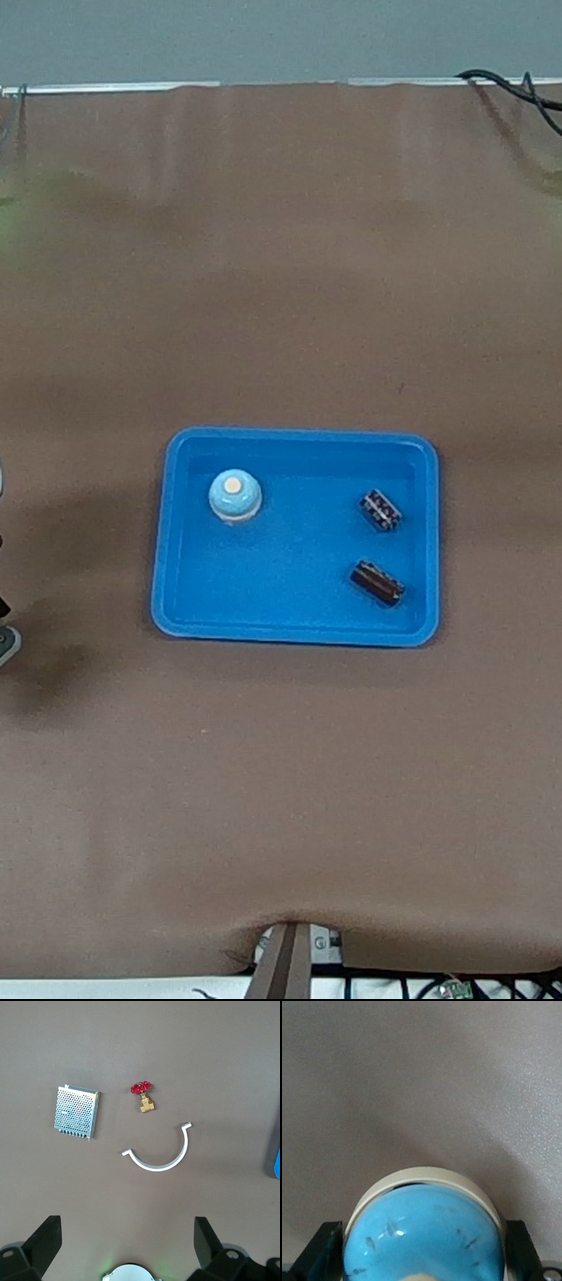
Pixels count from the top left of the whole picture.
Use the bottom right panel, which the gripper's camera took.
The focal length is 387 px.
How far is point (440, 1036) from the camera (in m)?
0.15
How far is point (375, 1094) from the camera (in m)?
0.15
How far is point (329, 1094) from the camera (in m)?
0.15
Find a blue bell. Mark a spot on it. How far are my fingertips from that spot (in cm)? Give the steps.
Where the fingertips would meet: pixel (423, 1236), depth ≈ 16.4 cm
Blue bell: pixel (423, 1250), depth ≈ 12.3 cm
Ahead = object depth − fingertip depth = 12.3 − 16.4 = -4.1 cm
Right of the fingertips ≈ 0.3 cm
Down from the fingertips ≈ -1.0 cm
Total distance = √(ahead² + right² + down²) = √((-4.1)² + 0.3² + (-1.0)²) = 4.2 cm
